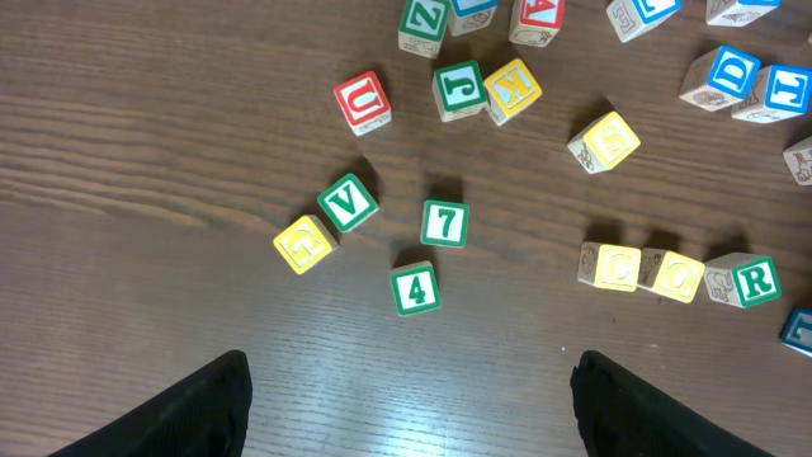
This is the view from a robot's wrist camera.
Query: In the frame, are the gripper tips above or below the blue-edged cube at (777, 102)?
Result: below
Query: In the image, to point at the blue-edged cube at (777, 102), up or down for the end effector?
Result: up
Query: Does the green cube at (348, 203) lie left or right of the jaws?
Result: left
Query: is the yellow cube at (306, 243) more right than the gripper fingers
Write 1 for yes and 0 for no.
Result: 0
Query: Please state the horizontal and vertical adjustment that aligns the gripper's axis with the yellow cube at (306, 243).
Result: left by 6.9 cm, then down by 6.0 cm
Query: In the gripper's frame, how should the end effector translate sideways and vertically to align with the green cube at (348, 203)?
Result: left by 4.1 cm, then down by 3.6 cm
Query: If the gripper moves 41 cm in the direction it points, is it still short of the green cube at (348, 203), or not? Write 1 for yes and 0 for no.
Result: 0
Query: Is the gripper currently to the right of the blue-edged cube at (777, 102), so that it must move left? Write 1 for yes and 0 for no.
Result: 0
